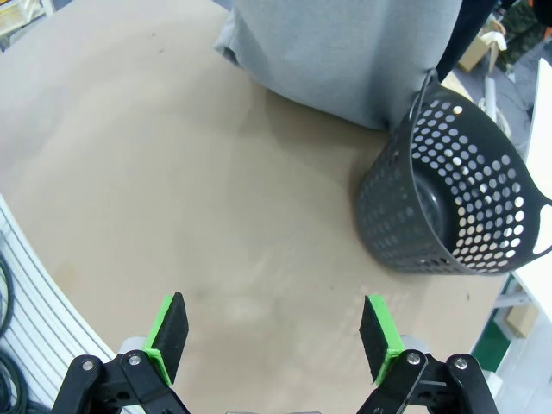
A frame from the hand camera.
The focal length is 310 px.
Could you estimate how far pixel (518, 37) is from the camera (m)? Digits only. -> 1.851
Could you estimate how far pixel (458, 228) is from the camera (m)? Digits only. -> 0.487
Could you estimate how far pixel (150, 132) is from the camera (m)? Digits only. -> 0.473
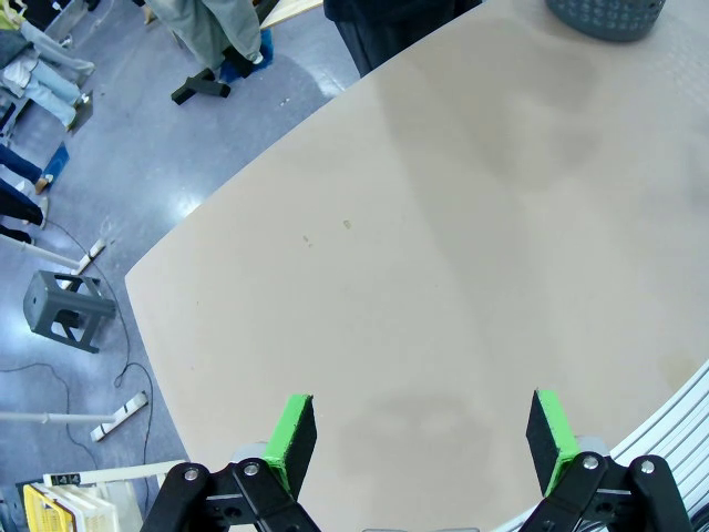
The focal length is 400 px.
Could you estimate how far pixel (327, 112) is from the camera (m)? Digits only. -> 0.558
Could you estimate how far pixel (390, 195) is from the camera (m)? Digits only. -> 0.494
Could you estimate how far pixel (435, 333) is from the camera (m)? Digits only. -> 0.437
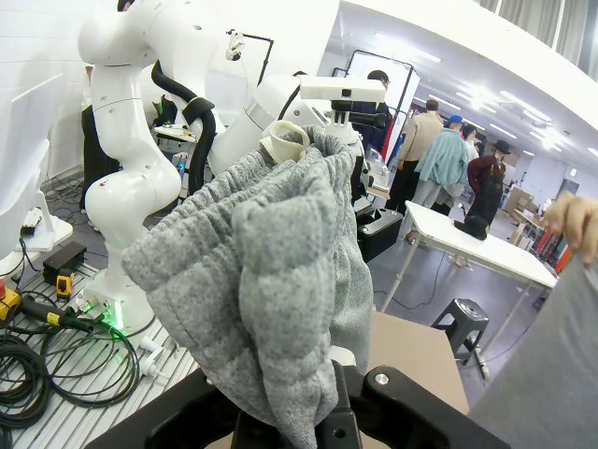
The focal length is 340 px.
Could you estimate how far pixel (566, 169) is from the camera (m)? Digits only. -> 5.120
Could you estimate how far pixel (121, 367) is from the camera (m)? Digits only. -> 0.637
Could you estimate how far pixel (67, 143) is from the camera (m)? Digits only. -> 2.623
